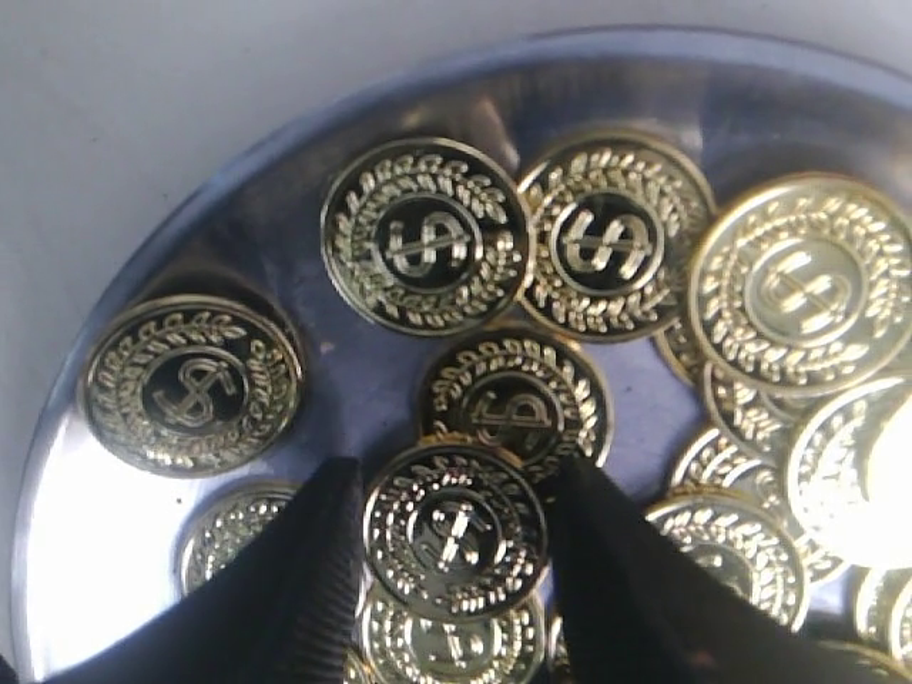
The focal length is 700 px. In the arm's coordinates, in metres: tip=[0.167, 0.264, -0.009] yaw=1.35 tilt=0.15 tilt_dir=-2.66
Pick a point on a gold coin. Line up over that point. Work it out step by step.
Gold coin: at (456, 530)
Going straight down, the gripper lands at: (462, 511)
Error right in the picture ≈ 0.000 m
Error up in the picture ≈ 0.000 m
Picture right, in the arm's axes = (cos(yaw), sin(yaw)) = (cos(1.35), sin(1.35)) = (0.219, 0.976)
Picture up, in the arm's axes = (-sin(yaw), cos(yaw)) = (-0.976, 0.219)
Move = error right * picture right + error up * picture up = 0.000 * (0.219, 0.976) + 0.000 * (-0.976, 0.219) = (0.000, 0.000) m
New position = tip + move = (0.167, 0.264) + (0.000, 0.000) = (0.167, 0.264) m
Distance to move = sqrt(0.000^2 + 0.000^2) = 0.000 m
Lined up already (within 0.02 m)? 0.000 < 0.02, so yes
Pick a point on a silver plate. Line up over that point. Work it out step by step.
Silver plate: at (285, 215)
Going straight down, the gripper lands at: (462, 511)
Error right in the picture ≈ -0.029 m
Error up in the picture ≈ 0.049 m
Picture right, in the arm's axes = (cos(yaw), sin(yaw)) = (cos(1.35), sin(1.35)) = (0.219, 0.976)
Picture up, in the arm's axes = (-sin(yaw), cos(yaw)) = (-0.976, 0.219)
Move = error right * picture right + error up * picture up = -0.029 * (0.219, 0.976) + 0.049 * (-0.976, 0.219) = (-0.054, -0.018) m
New position = tip + move = (0.167, 0.264) + (-0.054, -0.018) = (0.113, 0.246) m
Distance to move = sqrt((-0.054)^2 + (-0.018)^2) = 0.057 m
Lined up already (within 0.02 m)? 0.057 >= 0.02, so no
